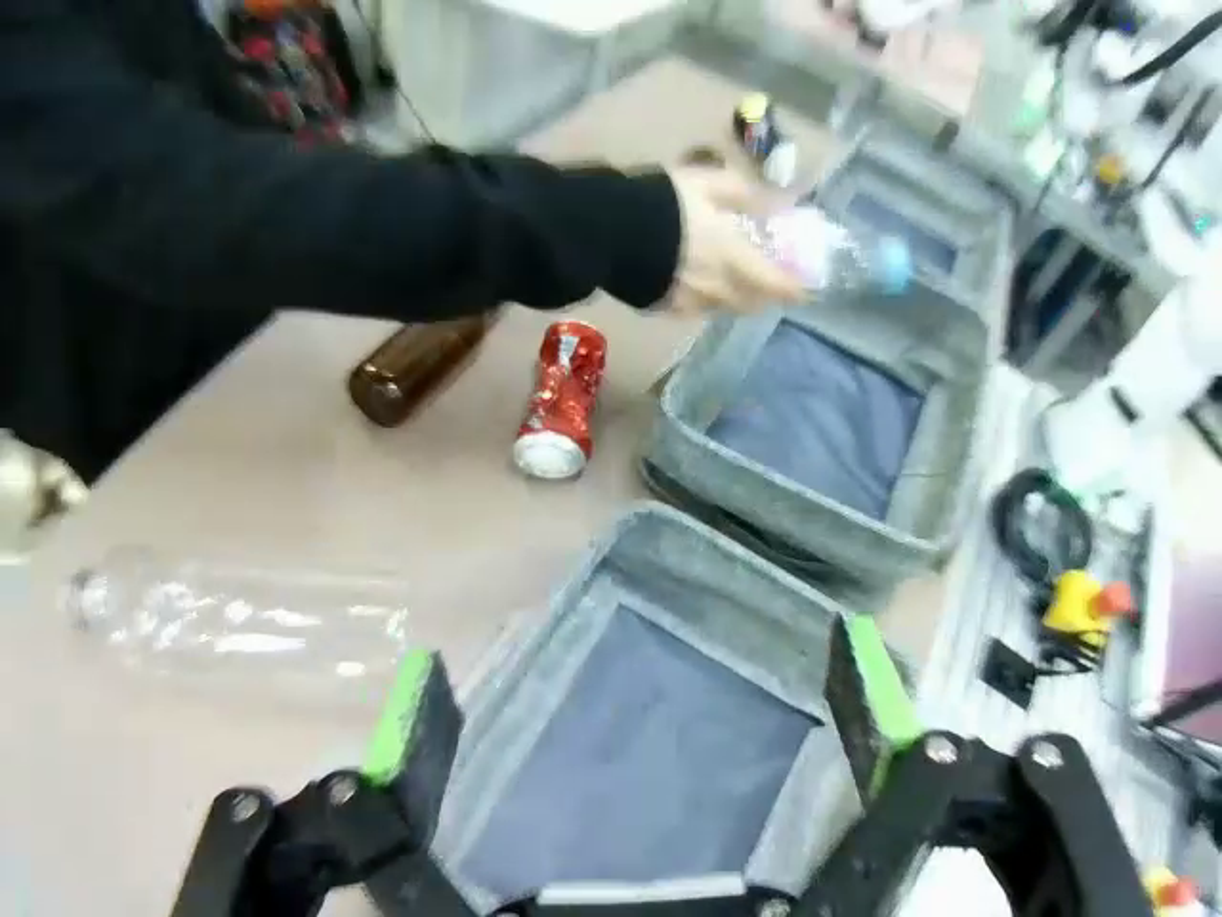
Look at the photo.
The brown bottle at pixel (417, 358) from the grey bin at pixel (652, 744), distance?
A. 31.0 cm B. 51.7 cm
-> A. 31.0 cm
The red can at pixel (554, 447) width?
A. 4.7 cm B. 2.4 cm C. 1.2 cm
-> A. 4.7 cm
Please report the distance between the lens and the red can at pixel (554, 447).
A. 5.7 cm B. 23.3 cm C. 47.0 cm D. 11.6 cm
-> C. 47.0 cm
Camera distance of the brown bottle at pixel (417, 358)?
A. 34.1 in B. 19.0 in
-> B. 19.0 in
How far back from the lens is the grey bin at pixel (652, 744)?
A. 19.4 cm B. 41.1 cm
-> B. 41.1 cm
